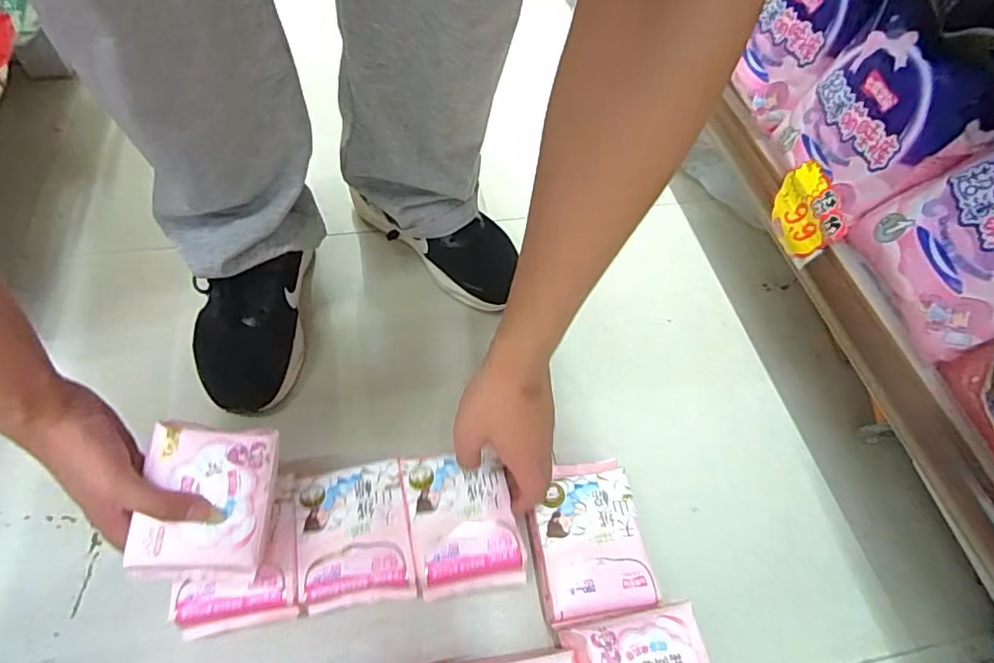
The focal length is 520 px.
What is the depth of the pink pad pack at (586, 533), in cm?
49.2
